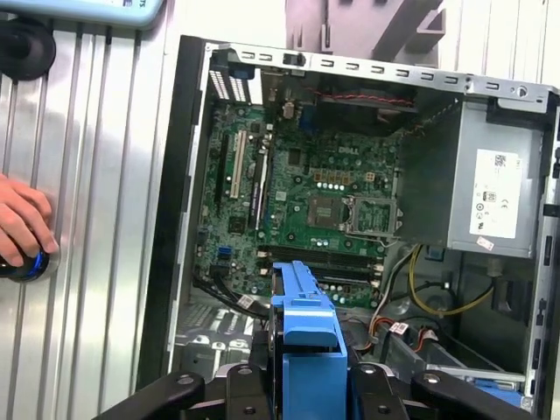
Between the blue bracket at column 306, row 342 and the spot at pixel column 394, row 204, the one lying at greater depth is the spot at pixel column 394, row 204.
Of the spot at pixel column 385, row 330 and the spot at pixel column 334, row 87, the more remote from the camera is the spot at pixel column 385, row 330.
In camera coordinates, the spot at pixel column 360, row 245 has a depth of 17.8 inches.
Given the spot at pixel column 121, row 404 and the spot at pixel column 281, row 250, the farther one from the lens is the spot at pixel column 281, row 250.
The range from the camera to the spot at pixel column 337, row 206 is 17.7 inches.
